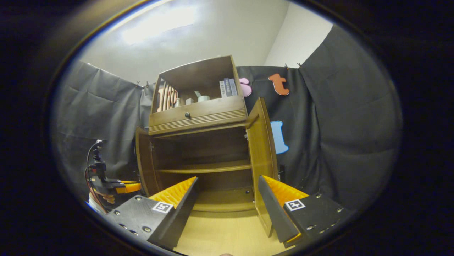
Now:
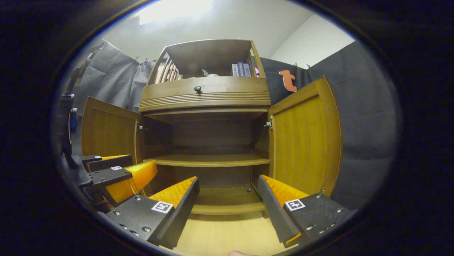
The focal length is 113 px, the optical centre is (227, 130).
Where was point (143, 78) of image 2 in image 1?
[148, 101]
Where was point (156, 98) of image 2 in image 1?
[160, 124]
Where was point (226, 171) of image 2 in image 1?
[228, 176]
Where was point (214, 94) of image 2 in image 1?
[200, 117]
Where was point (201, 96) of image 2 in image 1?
[192, 120]
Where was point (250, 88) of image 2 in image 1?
[228, 107]
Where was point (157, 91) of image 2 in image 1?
[159, 118]
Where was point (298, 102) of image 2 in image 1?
[253, 119]
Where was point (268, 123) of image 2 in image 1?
[245, 136]
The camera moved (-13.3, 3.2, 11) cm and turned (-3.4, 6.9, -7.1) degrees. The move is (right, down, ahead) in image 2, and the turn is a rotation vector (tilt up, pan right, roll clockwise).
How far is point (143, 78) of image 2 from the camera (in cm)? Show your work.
In image 1: (148, 101)
Lens distortion: too large to triangulate
Depth ≈ 75.5 cm
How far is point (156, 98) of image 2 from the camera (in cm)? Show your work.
In image 1: (160, 124)
Lens distortion: too large to triangulate
Depth ≈ 38.6 cm
